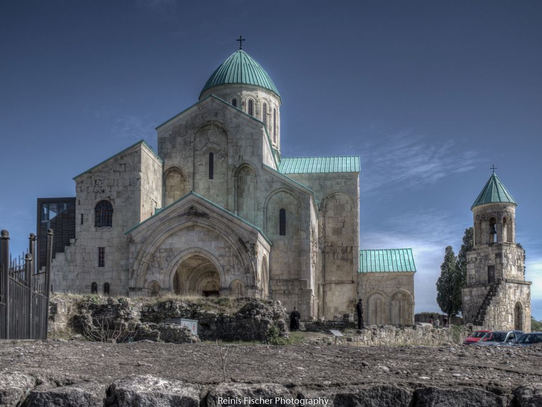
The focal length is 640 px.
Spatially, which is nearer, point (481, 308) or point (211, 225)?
point (211, 225)

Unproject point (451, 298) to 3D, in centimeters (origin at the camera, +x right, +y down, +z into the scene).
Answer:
(1435, 758, 5107)

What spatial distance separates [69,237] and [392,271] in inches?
717

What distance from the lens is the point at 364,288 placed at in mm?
37134

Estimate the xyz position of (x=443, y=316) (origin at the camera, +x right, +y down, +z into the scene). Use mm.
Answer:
(11893, 7797, 44232)

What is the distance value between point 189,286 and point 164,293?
11.0 feet

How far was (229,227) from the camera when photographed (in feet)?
86.0

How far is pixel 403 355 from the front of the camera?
735 centimetres

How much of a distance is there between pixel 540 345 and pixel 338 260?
2582 centimetres

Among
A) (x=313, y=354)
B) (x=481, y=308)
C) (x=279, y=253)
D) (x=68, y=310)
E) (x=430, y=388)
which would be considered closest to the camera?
(x=430, y=388)

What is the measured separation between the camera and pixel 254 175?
30832 millimetres

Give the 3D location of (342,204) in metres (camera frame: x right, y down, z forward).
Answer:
(4.15, 0.05, 37.23)

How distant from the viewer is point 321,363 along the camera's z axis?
665cm

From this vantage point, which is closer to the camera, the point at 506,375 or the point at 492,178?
the point at 506,375

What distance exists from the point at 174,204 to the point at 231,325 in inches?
421

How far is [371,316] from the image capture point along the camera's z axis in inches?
1456

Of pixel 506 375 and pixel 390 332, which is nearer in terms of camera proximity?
pixel 506 375

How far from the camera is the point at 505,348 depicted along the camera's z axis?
9.01 metres

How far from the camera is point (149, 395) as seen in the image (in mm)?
5203

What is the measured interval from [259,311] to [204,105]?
17079 mm

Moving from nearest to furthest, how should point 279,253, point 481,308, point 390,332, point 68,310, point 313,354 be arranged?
point 313,354 < point 68,310 < point 390,332 < point 279,253 < point 481,308

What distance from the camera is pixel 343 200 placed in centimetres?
3730

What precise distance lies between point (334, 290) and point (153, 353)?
30.3m
